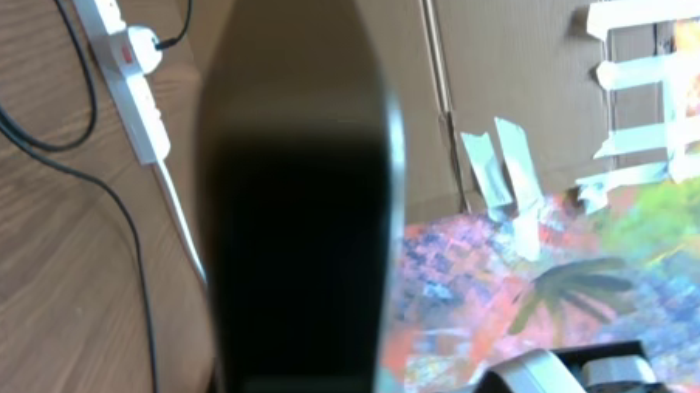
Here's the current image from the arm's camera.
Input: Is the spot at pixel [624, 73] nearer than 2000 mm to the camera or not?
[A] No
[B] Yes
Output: [B]
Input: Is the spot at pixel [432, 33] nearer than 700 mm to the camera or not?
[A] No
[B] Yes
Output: [A]
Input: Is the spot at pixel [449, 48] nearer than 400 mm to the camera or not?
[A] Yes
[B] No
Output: [B]
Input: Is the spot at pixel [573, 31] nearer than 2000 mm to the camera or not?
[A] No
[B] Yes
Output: [B]
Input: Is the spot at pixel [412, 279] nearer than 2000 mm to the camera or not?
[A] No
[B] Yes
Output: [B]
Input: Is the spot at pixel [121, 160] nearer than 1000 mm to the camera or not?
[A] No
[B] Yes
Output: [B]
